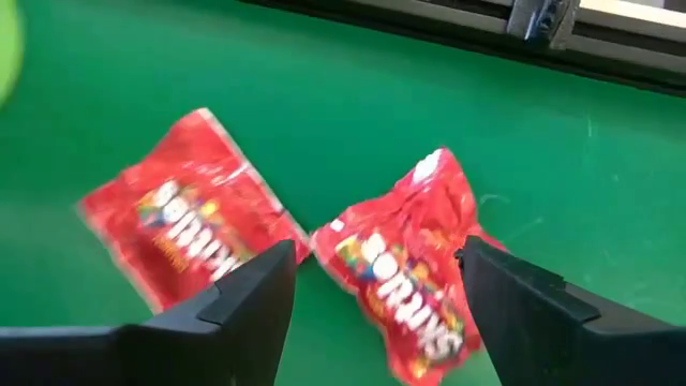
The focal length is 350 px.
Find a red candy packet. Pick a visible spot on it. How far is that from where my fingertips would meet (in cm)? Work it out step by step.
Where the fingertips would meet: at (383, 253), depth: about 10.9 cm
Red candy packet: at (187, 214), depth: about 15.1 cm
Forward = object depth - fingertip depth = 15.1 - 10.9 = 4.2 cm
Right of the fingertips: about -8.1 cm
Down from the fingertips: about -0.9 cm
Total distance = sqrt(forward^2 + right^2 + down^2) = sqrt(4.2^2 + (-8.1)^2 + (-0.9)^2) = 9.2 cm
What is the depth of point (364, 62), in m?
0.163
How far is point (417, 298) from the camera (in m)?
0.136
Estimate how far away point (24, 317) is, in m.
0.155
